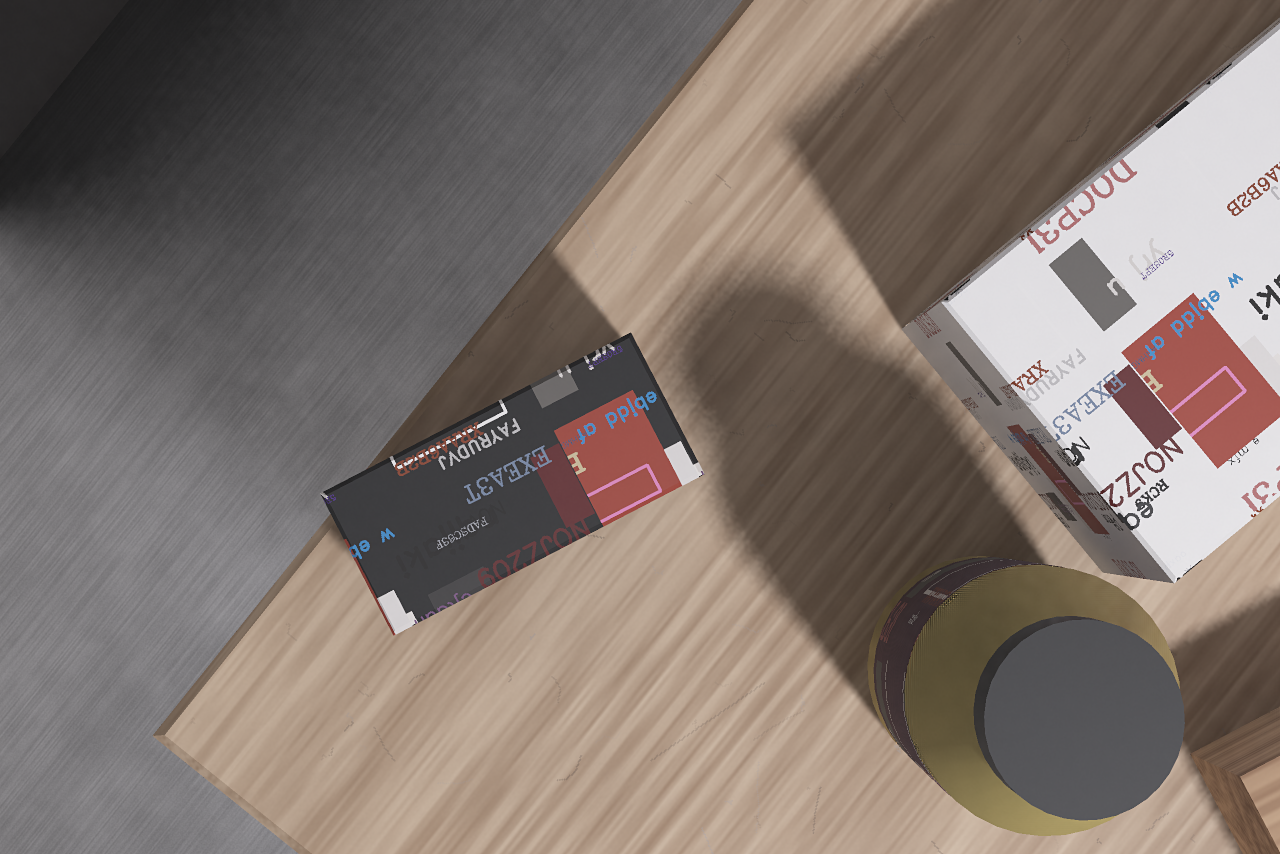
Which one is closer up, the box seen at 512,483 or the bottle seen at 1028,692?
The bottle

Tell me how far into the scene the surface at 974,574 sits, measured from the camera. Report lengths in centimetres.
45.8 cm

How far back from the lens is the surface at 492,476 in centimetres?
46.5 cm

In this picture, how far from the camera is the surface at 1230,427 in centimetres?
45.1 cm

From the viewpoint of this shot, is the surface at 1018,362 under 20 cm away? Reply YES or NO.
NO

